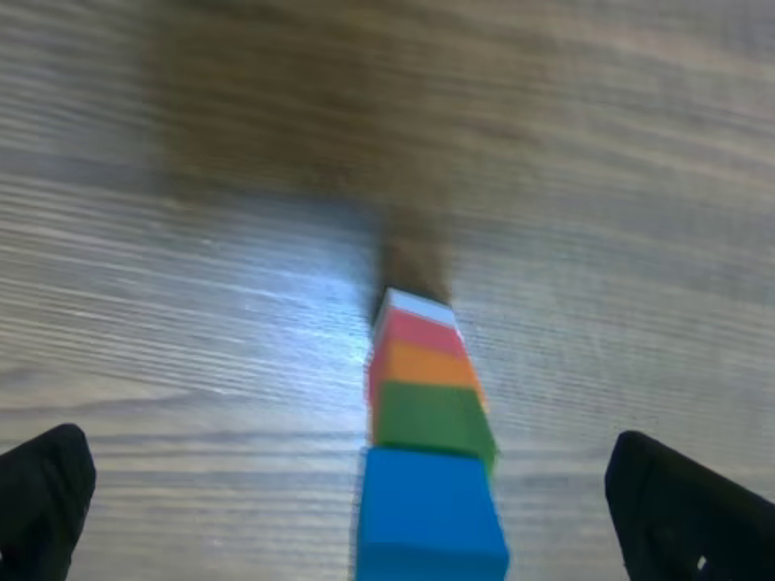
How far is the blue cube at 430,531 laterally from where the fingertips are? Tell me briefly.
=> 1.5 cm to the right.
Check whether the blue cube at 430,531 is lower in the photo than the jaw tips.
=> Yes.
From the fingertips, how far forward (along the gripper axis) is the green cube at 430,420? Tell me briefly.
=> 2.5 cm along the approach axis.
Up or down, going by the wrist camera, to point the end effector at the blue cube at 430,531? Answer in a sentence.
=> Move the hand down.
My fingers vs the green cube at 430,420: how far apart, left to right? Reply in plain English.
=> 1.9 cm to the right to line up with the green cube at 430,420.
